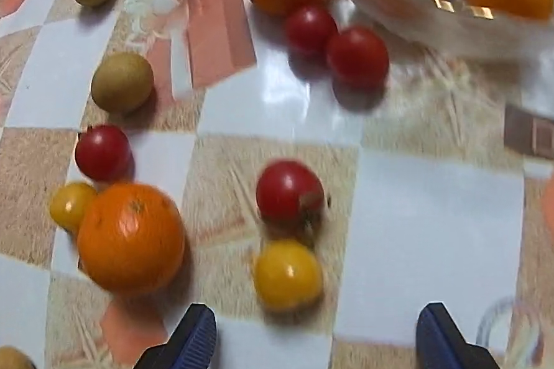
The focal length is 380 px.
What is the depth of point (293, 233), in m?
0.133
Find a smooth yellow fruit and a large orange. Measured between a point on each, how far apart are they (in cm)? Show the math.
Smooth yellow fruit: at (288, 279), depth ≈ 11.4 cm
Large orange: at (132, 236), depth ≈ 10.7 cm
Gap in the image plane ≈ 4.9 cm
Depth gap = 11.4 - 10.7 = 0.7 cm
Straight-line distance = sqrt(gap in the image plane^2 + depth gap^2) = sqrt(4.9^2 + 0.7^2) = 4.9 cm
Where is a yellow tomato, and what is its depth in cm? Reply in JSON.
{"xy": [67, 206], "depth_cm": 12.7}
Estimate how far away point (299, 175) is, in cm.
11.7
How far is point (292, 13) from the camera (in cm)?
13.4
